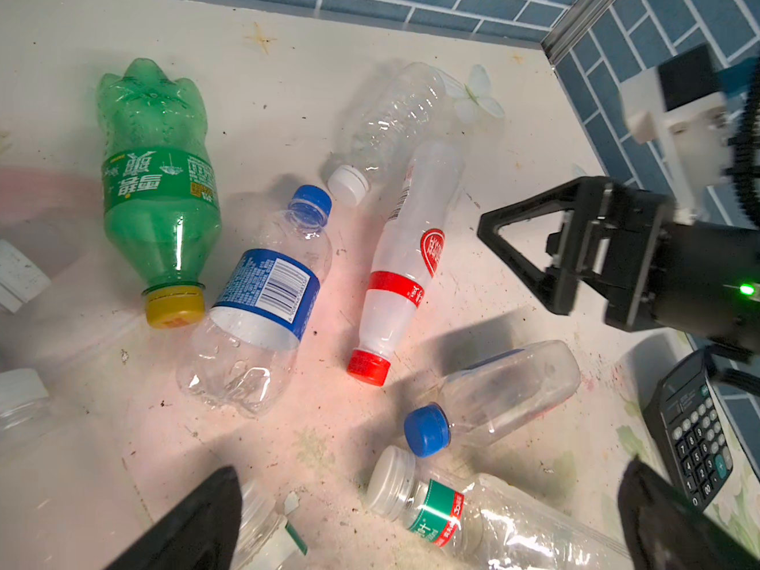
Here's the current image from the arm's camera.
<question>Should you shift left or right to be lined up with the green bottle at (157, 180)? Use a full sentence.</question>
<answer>Horizontally, the green bottle at (157, 180) is offset from the gripper to the left.</answer>
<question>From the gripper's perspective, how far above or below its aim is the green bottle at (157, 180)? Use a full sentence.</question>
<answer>The up/down offset of the green bottle at (157, 180) from the tool axis, in the gripper frame, is 2.4 centimetres up.</answer>
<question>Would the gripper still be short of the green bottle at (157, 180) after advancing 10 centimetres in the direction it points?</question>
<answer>yes</answer>
